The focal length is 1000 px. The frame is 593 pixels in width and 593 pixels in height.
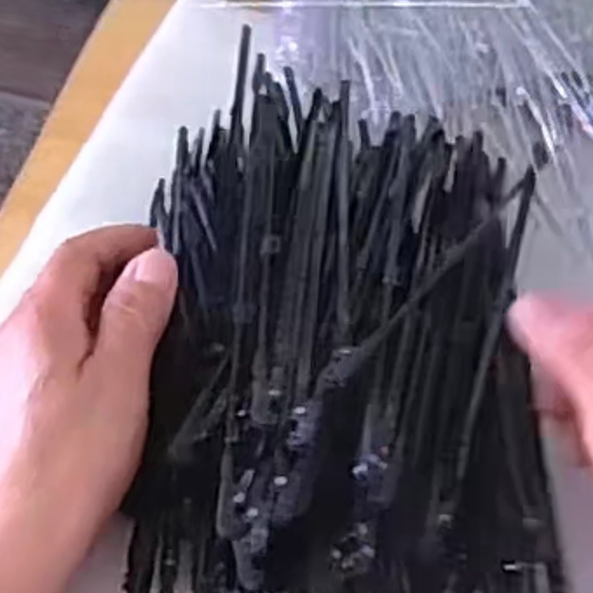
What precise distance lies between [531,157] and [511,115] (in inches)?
0.87

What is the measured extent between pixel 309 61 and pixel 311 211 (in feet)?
0.381

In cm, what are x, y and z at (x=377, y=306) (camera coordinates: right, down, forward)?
(2.8, 0.3, 35.3)

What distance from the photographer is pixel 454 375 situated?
365mm

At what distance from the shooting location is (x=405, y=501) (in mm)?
334

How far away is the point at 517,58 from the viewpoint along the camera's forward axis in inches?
17.87

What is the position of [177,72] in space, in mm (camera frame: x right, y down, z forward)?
(-59, -111, 501)

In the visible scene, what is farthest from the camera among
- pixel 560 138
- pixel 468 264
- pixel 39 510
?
pixel 560 138

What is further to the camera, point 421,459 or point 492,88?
point 492,88

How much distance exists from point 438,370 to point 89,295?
0.129 meters

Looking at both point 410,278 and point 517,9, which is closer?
point 410,278

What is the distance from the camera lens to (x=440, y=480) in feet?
1.116

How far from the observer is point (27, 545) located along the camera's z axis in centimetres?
30.6

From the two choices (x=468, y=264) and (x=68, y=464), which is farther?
(x=468, y=264)

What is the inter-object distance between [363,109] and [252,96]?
54mm

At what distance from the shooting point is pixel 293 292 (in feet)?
1.189

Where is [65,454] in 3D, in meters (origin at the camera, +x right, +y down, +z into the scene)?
(-0.074, 0.051, 0.316)

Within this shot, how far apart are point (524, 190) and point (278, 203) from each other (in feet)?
0.333

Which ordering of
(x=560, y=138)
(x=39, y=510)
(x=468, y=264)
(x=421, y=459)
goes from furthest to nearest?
(x=560, y=138) → (x=468, y=264) → (x=421, y=459) → (x=39, y=510)

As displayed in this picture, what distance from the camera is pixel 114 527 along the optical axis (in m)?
0.362

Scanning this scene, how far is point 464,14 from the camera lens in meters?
0.473

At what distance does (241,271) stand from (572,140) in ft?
0.534

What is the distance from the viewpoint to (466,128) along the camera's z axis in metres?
0.448
